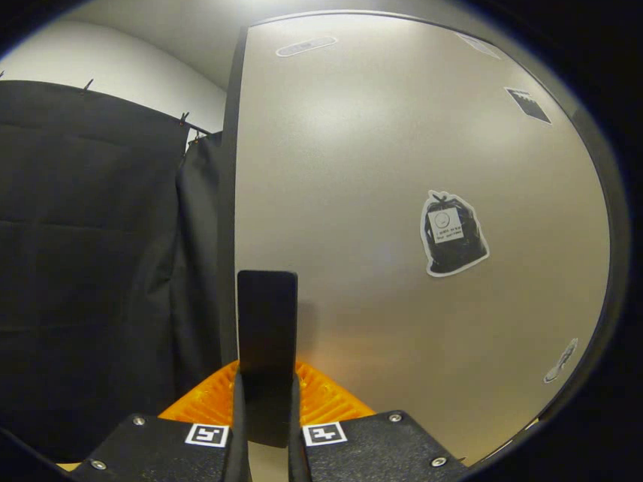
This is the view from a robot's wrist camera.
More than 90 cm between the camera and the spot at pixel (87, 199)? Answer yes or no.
No.
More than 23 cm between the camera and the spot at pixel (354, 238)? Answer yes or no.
No.
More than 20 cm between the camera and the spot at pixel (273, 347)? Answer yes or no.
No.
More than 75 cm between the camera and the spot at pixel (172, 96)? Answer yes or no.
Yes.
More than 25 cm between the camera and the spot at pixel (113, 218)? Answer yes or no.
Yes.
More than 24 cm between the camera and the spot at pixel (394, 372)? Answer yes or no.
No.
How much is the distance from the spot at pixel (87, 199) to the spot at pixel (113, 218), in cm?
Roughly 10.7 cm in a straight line.
